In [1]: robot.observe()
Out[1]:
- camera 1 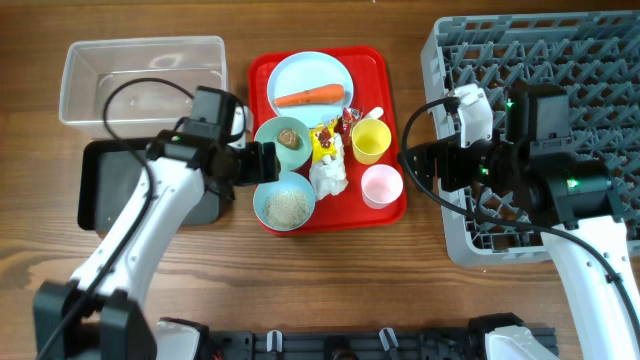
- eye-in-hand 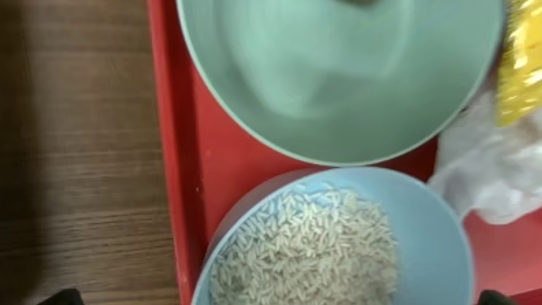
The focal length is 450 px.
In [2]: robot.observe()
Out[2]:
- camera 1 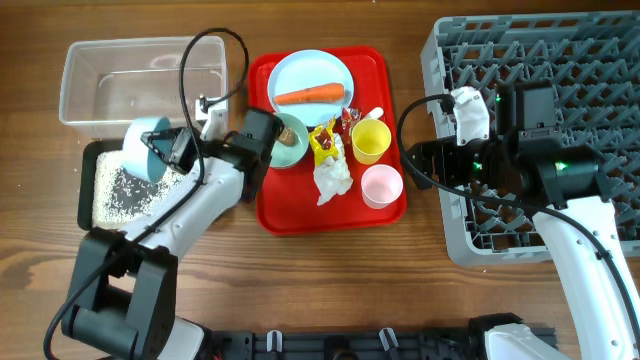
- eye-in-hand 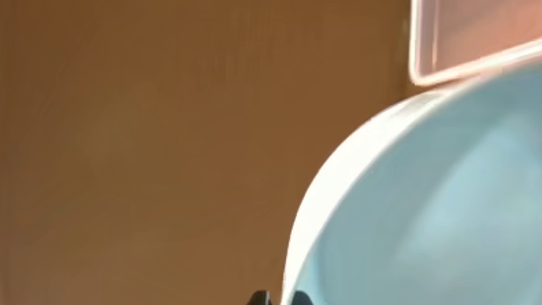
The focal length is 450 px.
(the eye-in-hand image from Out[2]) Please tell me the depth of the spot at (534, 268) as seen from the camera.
13.4 cm.
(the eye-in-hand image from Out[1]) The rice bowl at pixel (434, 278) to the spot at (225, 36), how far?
13.8 cm.
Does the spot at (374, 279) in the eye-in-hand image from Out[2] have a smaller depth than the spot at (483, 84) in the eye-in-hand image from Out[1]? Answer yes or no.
Yes.
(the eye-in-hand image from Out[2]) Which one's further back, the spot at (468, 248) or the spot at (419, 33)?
The spot at (419, 33).
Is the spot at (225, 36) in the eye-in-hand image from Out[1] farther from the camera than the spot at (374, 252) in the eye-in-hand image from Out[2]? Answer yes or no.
Yes.
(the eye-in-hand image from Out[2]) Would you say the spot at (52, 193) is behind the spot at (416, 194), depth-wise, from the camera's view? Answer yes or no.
Yes.
